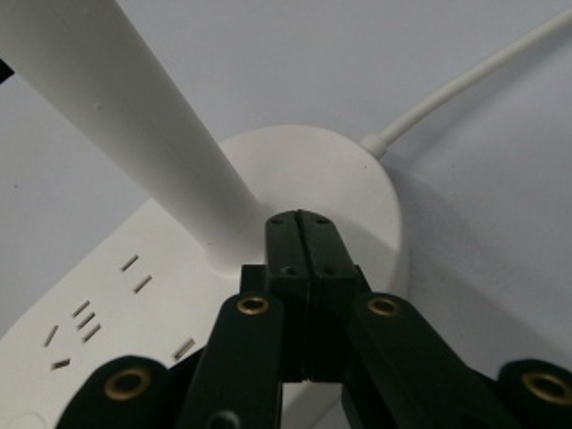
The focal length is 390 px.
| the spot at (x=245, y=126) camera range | 20.8 cm |
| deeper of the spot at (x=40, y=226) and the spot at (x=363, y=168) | The spot at (x=40, y=226) |
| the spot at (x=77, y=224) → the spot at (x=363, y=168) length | 16.8 cm |
